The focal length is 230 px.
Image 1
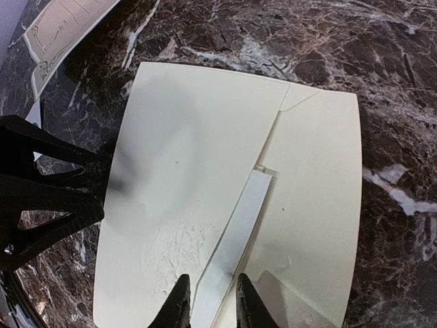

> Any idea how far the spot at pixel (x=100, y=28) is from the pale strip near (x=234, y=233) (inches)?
Approximately 7.7 inches
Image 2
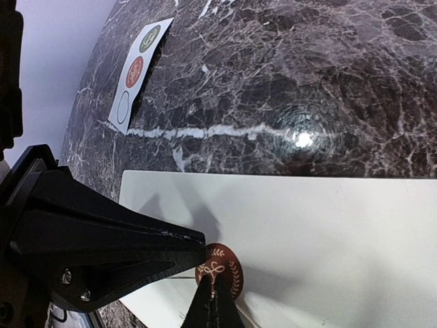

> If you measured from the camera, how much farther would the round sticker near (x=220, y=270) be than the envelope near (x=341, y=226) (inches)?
Approximately 1.2 inches
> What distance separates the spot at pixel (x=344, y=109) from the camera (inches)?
Approximately 2.9 inches
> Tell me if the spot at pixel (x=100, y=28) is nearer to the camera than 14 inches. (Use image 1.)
Yes
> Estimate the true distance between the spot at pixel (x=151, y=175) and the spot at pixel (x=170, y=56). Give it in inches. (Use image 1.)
Approximately 2.8 inches
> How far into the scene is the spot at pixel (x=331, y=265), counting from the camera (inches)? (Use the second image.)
Approximately 2.6 inches
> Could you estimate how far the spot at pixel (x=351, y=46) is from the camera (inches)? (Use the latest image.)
Approximately 2.8 inches
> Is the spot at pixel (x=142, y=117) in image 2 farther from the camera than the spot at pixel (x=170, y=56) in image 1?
Yes
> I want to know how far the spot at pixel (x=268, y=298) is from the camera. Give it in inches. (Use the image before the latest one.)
Approximately 3.9 inches
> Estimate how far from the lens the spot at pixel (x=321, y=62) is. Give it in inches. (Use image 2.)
Approximately 3.2 inches
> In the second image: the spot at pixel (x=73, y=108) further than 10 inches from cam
Yes
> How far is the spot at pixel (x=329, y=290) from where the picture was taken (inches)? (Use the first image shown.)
Approximately 3.5 inches
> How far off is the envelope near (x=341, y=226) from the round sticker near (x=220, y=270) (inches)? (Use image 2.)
Approximately 2.2 inches
